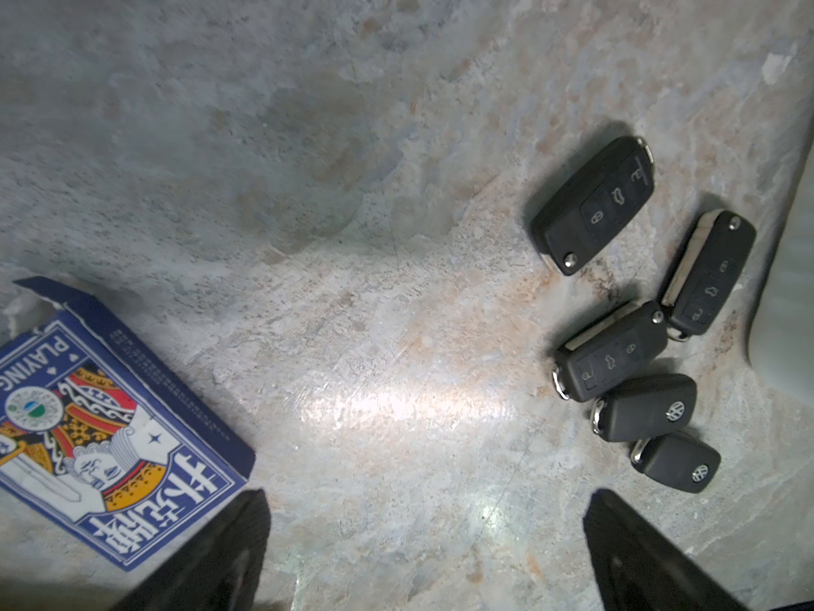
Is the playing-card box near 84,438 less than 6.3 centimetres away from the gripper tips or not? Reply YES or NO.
NO.
